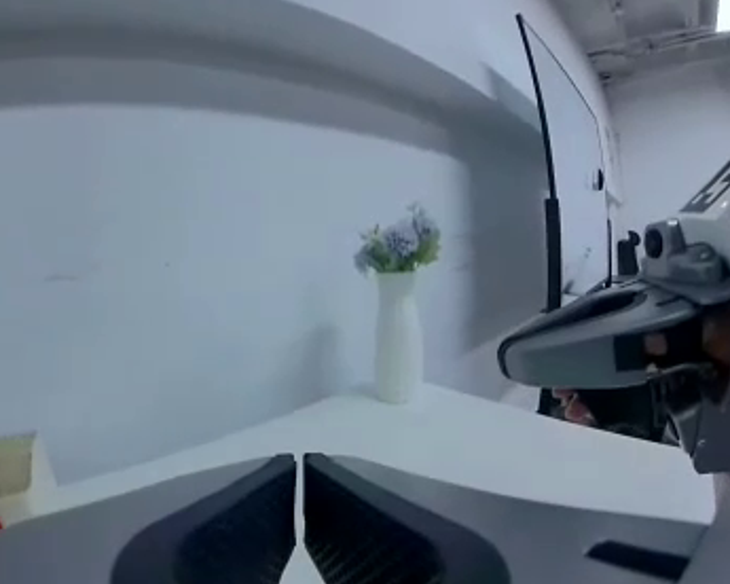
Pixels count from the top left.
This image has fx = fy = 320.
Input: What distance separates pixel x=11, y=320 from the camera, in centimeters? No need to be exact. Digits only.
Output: 31
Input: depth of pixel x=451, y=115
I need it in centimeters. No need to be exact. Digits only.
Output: 109
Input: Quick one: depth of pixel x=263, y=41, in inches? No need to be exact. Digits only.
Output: 21
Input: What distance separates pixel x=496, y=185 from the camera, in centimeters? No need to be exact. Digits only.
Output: 132
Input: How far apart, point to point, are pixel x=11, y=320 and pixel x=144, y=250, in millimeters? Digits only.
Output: 254
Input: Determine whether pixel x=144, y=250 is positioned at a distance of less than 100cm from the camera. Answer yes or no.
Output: yes
